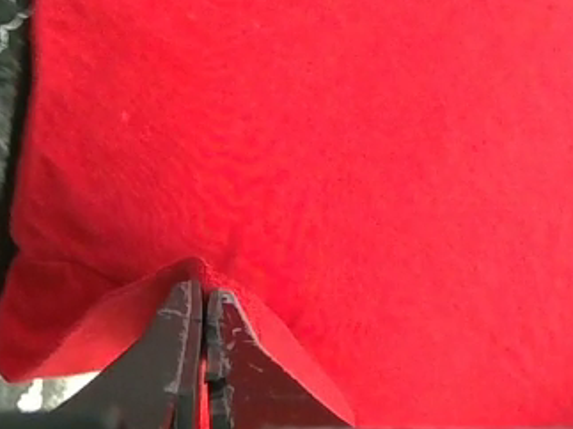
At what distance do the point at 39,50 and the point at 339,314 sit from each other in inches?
8.18

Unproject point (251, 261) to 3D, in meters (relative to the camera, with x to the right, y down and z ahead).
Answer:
(-0.017, 0.022, 0.321)

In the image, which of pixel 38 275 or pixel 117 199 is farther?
pixel 117 199

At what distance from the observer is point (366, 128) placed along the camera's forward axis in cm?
36.1

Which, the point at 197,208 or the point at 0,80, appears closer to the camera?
the point at 0,80

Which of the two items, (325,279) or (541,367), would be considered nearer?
(325,279)

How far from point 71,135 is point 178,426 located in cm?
19.1

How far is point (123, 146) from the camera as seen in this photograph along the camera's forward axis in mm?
264

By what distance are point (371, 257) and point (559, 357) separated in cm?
24.3

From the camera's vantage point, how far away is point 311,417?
82 mm

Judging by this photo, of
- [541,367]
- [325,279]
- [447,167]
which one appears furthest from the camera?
[541,367]

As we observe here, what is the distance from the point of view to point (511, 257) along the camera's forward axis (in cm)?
47.4

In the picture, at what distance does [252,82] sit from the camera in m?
0.306

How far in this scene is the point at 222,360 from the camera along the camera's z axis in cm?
10.1

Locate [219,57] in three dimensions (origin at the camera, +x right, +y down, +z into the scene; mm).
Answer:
(-29, -66, 291)

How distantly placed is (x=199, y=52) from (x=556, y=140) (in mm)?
300

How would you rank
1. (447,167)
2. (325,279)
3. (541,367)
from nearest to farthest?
1. (325,279)
2. (447,167)
3. (541,367)

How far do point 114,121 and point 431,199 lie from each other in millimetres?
211

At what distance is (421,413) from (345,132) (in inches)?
7.48

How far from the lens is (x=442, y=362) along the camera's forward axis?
43.9cm

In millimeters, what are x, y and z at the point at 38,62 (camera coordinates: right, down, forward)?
(-87, -53, 235)

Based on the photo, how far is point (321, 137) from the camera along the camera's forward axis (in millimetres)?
340

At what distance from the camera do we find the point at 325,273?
1.172 ft
